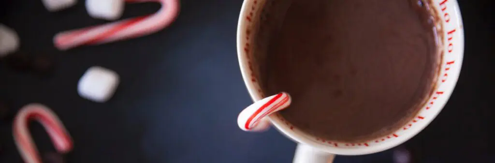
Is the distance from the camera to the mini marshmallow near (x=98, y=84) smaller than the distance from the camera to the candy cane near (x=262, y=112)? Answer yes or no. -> no
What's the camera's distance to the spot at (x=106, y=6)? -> 301mm, roughly.
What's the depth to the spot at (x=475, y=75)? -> Its depth is about 286mm.
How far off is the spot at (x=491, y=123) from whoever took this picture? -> 285mm from the camera.
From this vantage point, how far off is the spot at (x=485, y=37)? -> It's roughly 287mm from the lens.
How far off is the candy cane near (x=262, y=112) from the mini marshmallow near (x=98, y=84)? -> 114mm or so.
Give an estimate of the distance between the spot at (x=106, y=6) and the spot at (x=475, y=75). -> It comes to 160mm.
